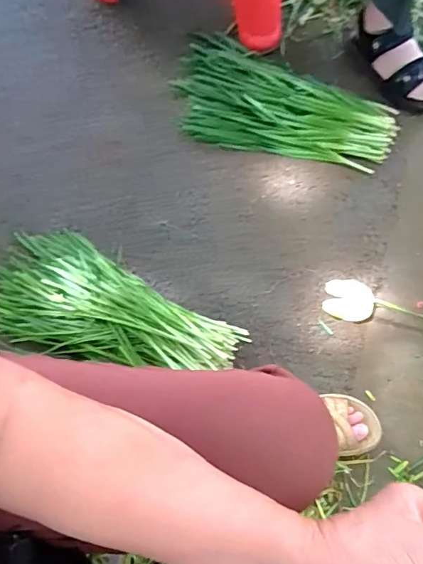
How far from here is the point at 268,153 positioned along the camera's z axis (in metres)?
0.949

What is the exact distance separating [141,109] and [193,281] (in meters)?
0.387

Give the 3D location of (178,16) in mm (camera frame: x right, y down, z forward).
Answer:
(-53, -512, 1085)

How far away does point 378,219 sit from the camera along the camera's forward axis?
33.93 inches

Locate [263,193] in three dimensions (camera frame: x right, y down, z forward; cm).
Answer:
(10.6, -15.5, 90.7)

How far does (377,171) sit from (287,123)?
0.199 m

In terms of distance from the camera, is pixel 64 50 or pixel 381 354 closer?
pixel 381 354

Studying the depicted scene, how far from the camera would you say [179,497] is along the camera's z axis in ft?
0.743

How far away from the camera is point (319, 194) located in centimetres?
90.2

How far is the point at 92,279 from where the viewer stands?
2.602 ft

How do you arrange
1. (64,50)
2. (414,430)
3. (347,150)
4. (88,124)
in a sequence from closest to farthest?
(414,430) → (347,150) → (88,124) → (64,50)

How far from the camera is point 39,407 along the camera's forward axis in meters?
0.251

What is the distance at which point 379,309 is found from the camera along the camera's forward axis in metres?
0.783

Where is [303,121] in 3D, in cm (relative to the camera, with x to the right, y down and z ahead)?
(18.8, -29.4, 94.6)

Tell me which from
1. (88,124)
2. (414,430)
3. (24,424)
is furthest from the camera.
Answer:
(88,124)

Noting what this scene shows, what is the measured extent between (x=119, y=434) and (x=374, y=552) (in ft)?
0.525

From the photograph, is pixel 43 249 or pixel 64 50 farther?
pixel 64 50

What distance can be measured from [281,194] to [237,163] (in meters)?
0.108

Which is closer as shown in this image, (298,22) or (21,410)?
(21,410)

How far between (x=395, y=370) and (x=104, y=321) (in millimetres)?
500

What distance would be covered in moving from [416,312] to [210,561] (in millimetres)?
684

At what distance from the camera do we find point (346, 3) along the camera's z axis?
106.9cm

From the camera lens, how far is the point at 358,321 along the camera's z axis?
0.777m
